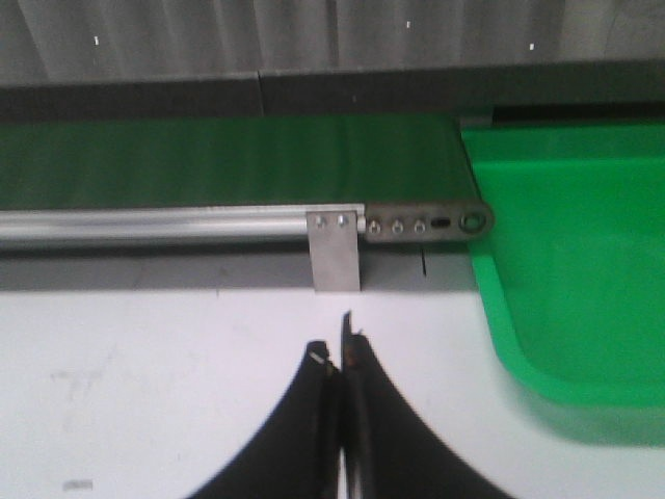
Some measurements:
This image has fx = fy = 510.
In camera coordinates, the surface at (239, 202) has a depth of 34.4 cm.
The surface at (126, 126) and the surface at (434, 427) are 36.3 cm apart.
Between the surface at (186, 467) and the surface at (55, 171), the nearer to the camera turns out to be the surface at (186, 467).
Along the camera's viewing axis, the surface at (126, 126) is 46.1 cm out.
Looking at the surface at (276, 169) and the surface at (194, 423), what sits nearer the lens is the surface at (194, 423).
